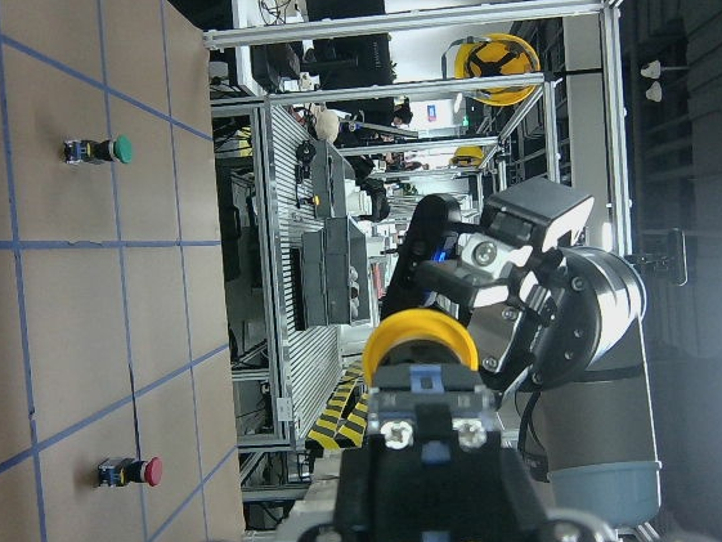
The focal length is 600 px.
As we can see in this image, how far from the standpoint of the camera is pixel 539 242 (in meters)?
0.22

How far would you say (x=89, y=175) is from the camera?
87.0cm

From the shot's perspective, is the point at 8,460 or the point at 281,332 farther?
the point at 281,332

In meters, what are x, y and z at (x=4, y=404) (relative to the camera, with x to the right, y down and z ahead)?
(-0.392, 0.147, 0.669)

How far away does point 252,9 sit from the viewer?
2033mm

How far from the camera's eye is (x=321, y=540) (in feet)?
0.37

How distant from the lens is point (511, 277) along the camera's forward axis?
0.22 metres

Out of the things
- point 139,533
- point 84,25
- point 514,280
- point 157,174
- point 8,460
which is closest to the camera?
point 514,280

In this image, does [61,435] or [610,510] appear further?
[61,435]

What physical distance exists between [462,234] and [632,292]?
0.429 ft

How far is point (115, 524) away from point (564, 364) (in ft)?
2.66

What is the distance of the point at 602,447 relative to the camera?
0.39 m

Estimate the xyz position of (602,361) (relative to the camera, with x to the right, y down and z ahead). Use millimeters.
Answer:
(161, 60, 392)

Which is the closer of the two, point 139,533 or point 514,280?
point 514,280

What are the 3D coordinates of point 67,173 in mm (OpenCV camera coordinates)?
(-394, -132, 816)

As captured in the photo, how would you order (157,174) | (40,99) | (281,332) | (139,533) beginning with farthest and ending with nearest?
1. (281,332)
2. (157,174)
3. (139,533)
4. (40,99)

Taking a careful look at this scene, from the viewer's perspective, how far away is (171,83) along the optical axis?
1.19 m

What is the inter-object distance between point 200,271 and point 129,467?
1.672ft

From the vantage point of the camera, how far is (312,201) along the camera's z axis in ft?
8.49

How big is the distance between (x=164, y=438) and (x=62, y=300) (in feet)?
1.23

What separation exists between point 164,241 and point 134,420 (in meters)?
0.33

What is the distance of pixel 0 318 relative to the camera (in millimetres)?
670

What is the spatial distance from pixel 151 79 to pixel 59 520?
0.74 m
